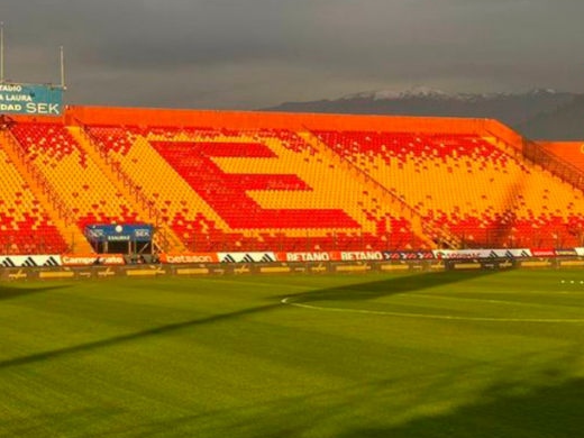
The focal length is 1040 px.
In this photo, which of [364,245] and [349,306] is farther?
[364,245]

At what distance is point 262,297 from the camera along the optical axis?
3103cm

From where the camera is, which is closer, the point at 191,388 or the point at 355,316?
the point at 191,388

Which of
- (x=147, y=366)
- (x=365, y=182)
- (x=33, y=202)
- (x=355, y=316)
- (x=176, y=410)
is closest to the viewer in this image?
(x=176, y=410)

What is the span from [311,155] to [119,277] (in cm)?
2859

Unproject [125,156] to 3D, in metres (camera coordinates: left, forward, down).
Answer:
(10.69, 66.48, -4.00)

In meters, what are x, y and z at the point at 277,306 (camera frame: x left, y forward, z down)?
(0.37, 26.96, 2.26)

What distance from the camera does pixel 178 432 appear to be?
1015cm

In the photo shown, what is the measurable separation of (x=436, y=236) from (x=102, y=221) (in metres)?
20.0

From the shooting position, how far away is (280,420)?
10856mm

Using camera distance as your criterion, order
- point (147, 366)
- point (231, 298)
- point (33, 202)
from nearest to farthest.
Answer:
point (147, 366) < point (231, 298) < point (33, 202)

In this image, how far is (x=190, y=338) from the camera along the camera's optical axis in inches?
746

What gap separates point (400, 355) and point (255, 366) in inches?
103

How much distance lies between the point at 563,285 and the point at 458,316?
1420 centimetres

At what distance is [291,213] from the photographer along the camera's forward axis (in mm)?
62939

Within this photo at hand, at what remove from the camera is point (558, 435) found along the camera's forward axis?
1016 centimetres

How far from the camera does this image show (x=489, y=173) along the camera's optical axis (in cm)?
7393

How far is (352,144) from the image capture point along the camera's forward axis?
247ft

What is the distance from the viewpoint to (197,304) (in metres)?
27.7

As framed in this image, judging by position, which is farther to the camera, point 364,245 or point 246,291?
point 364,245

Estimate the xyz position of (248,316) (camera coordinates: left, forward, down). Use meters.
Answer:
(0.99, 23.84, 2.23)

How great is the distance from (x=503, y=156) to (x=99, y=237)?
113 feet

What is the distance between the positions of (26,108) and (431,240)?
1035 inches
